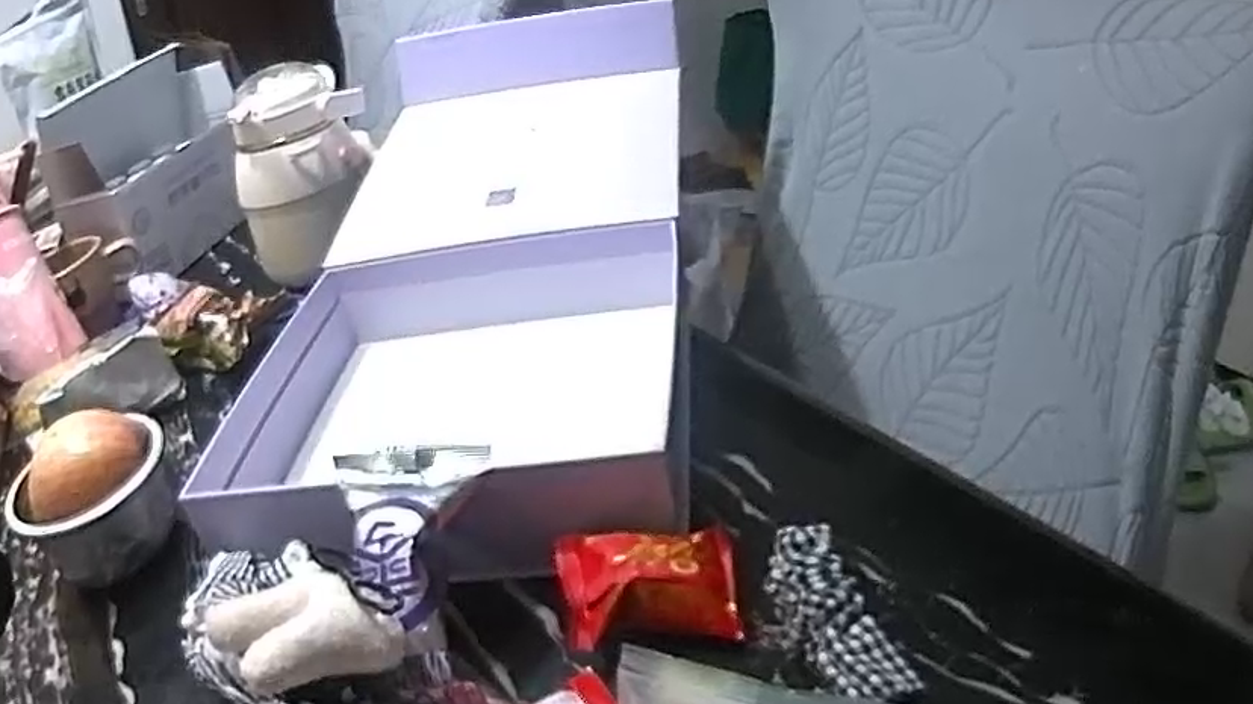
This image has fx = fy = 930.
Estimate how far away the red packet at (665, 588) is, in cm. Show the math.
Actual size ≈ 6.6 cm
Edges: (562, 597), (736, 582)
Size in the image = √((736 − 562)² + (597 − 582)²) = 175 px
Depth = focal length × actual size ÷ size in the image = 930 × 6.6 ÷ 175 = 35.1 cm
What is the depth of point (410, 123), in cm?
64.9
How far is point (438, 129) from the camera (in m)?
0.63
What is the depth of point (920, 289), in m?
0.67
